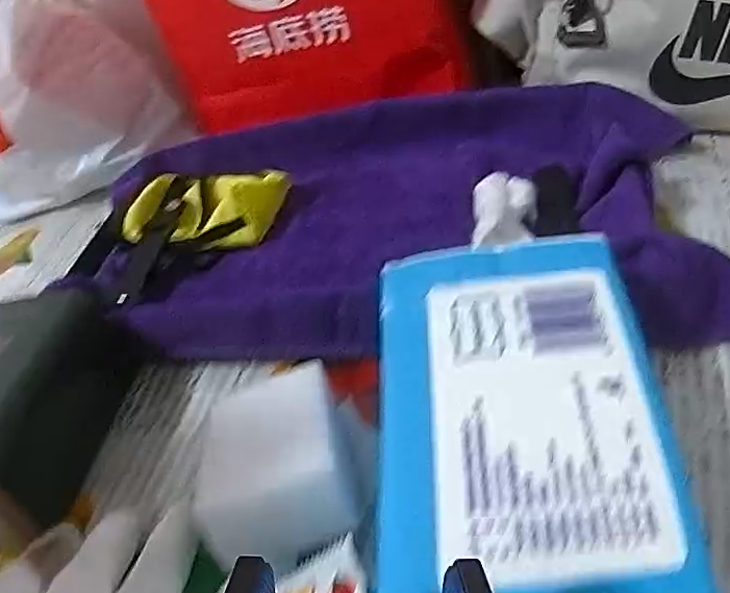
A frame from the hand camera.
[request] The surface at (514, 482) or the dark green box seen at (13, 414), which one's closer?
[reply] the surface at (514, 482)
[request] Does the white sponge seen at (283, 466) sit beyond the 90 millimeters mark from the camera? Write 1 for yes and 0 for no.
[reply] 1
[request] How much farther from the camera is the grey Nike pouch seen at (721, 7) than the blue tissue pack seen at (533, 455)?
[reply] about 167 millimeters
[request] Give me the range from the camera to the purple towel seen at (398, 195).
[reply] about 398 millimeters
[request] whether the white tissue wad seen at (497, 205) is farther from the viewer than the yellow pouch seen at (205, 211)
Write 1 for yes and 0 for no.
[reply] 0
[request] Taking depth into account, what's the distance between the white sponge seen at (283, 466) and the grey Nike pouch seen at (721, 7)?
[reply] about 376 millimeters
